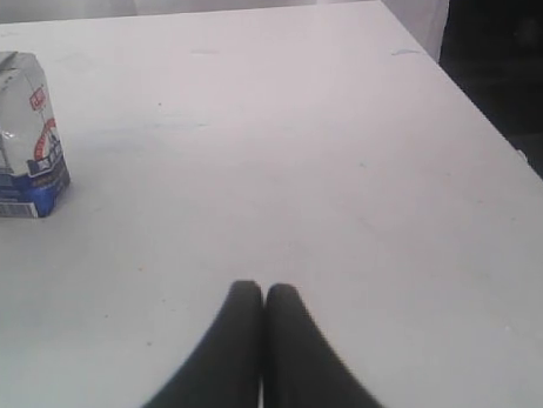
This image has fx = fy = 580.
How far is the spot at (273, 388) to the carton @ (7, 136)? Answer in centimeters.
32.4
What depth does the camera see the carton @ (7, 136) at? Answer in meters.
0.359
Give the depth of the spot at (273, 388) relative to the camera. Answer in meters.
0.089
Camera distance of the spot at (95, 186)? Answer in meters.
0.425
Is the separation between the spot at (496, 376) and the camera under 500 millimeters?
yes
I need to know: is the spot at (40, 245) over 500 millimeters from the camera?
no
